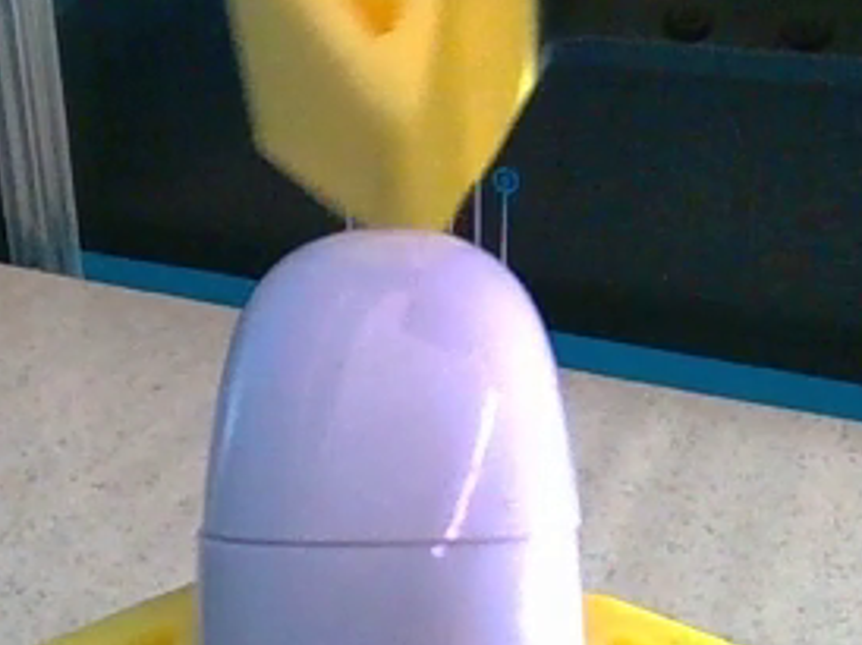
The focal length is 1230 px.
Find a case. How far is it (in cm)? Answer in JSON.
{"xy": [388, 564], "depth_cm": 5.5}
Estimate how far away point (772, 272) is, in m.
0.711
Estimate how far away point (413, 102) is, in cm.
9.6
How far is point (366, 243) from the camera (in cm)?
7.0
